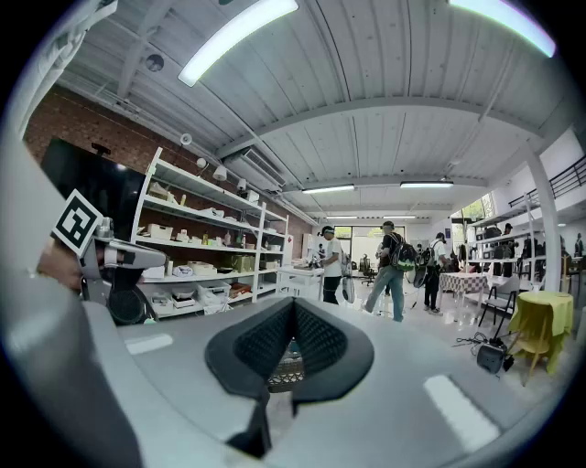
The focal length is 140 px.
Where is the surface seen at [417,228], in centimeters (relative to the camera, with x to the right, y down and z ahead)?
(460.7, -6.7, 433.3)

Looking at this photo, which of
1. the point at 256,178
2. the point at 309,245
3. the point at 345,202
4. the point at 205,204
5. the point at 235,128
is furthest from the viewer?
the point at 309,245

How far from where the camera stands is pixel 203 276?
62.50 inches

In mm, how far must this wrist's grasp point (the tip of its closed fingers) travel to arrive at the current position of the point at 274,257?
3491

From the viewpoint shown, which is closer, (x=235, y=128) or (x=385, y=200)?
(x=235, y=128)

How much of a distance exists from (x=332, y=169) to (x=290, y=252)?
2396 mm

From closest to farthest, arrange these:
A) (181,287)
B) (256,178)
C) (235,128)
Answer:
(181,287), (235,128), (256,178)

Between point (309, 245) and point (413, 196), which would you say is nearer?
point (413, 196)

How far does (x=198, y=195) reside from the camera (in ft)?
6.515

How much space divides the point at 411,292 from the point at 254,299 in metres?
4.277

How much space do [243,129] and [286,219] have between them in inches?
86.53

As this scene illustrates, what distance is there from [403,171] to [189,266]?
4.179m

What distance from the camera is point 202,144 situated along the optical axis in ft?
6.968

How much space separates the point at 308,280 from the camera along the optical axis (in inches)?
72.45

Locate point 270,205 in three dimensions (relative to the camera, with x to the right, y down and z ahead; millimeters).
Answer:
(-764, -714, 3915)

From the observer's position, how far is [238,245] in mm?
2241

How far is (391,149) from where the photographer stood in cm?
189.7

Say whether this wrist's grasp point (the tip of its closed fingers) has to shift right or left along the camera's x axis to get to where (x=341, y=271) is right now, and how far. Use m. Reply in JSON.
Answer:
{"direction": "right", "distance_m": 0.643}

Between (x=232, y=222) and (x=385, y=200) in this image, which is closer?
(x=232, y=222)

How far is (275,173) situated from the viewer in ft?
8.922

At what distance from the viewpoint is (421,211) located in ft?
12.015

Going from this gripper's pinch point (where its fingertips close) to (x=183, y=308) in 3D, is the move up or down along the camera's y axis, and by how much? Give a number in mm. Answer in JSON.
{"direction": "down", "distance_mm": 933}

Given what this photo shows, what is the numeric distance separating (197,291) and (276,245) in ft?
6.443

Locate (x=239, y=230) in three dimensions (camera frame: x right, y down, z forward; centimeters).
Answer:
(-122.6, 2.1, 281.3)

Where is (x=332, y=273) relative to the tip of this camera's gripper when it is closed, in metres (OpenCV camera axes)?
(0.515, 0.573, 1.773)

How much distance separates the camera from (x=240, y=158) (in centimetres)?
214.7

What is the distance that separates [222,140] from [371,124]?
2425 millimetres
